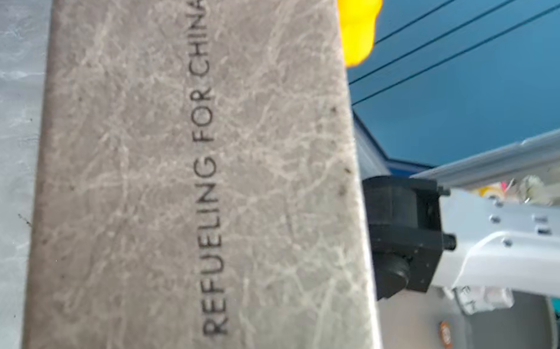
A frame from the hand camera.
| the case near (193,183) depth (cm) | 8 |
| the surface at (261,48) depth (cm) | 9 |
| the surface at (42,293) depth (cm) | 7 |
| the surface at (468,261) depth (cm) | 36 |
| the surface at (20,1) depth (cm) | 25 |
| the surface at (391,71) depth (cm) | 62 |
| the surface at (291,125) observed depth (cm) | 9 |
| estimated depth of the surface at (270,278) (cm) | 8 |
